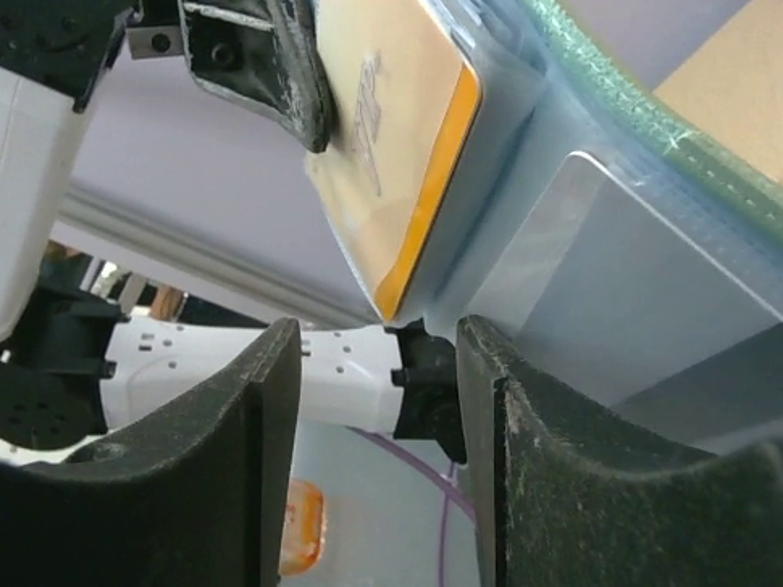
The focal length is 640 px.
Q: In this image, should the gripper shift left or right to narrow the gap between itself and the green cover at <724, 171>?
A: right
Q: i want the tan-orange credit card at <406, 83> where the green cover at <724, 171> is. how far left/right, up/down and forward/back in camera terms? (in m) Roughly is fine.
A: right by 0.04 metres / down by 0.02 metres / back by 0.04 metres
